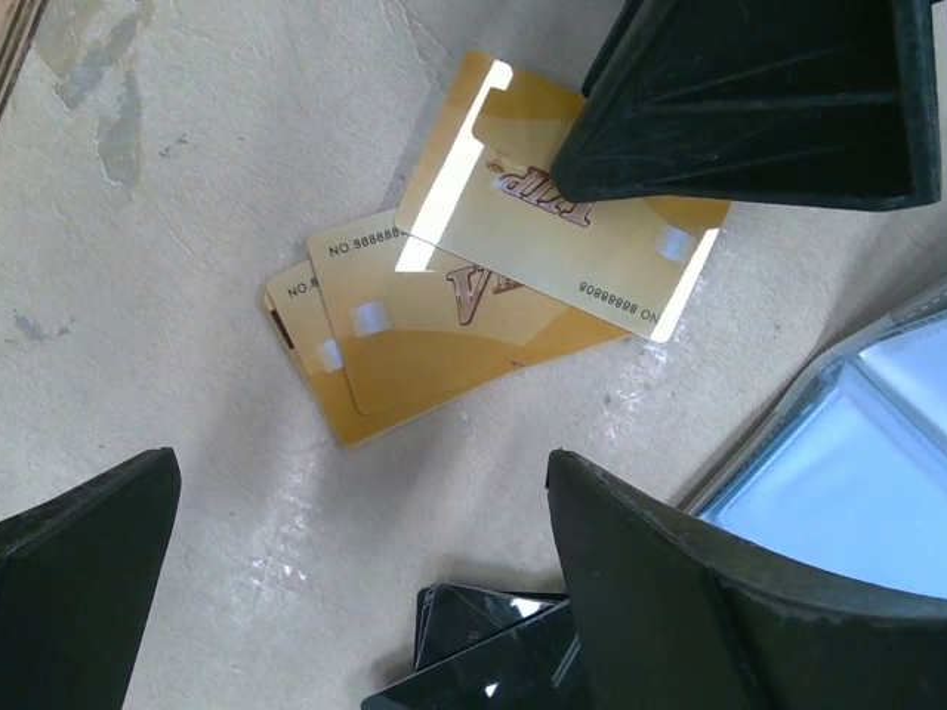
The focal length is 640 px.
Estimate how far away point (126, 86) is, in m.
0.19
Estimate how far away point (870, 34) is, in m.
0.11
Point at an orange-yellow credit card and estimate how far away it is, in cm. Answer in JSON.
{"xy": [607, 255], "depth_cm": 18.6}
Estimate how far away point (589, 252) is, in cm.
18.6
